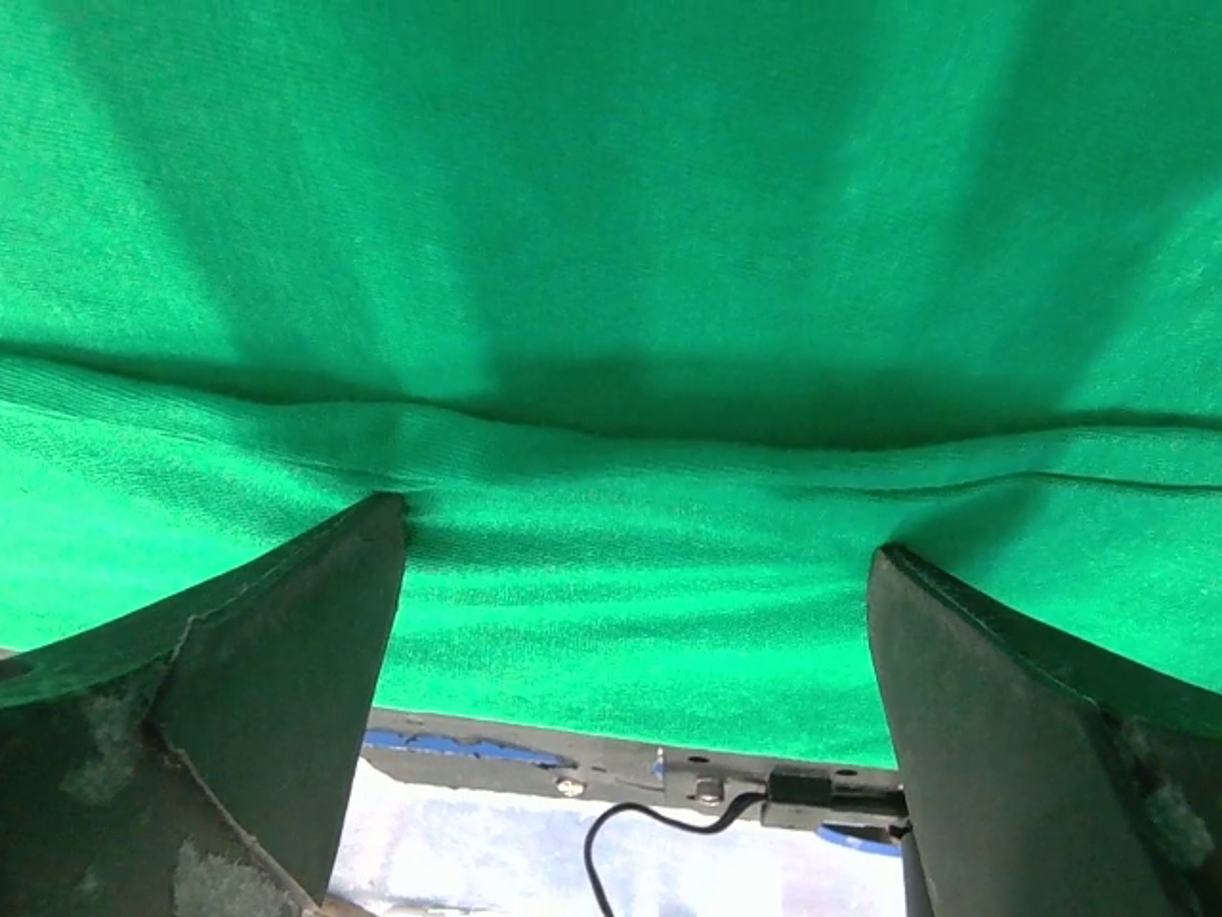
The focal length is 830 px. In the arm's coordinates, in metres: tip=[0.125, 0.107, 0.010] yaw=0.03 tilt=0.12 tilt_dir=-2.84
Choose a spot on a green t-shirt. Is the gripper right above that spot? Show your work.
Green t-shirt: pixel (736, 287)
Spot straight below the gripper: (631, 554)
Offset right in the picture ≈ 0.013 m
Offset up in the picture ≈ 0.063 m
Picture right, in the arm's axes = (cos(yaw), sin(yaw)) = (cos(0.03), sin(0.03)) = (1.000, 0.030)
Picture up, in the arm's axes = (-sin(yaw), cos(yaw)) = (-0.030, 1.000)
Move = offset right · picture right + offset up · picture up = 0.013 · (1.000, 0.030) + 0.063 · (-0.030, 1.000) = (0.011, 0.063) m
Target = tip + move = (0.125, 0.107) + (0.011, 0.063) = (0.136, 0.170) m
Distance to move = √(0.011² + 0.063²) = 0.064 m
Lined up (within 0.02 m)? 0.064 ≥ 0.02, so no
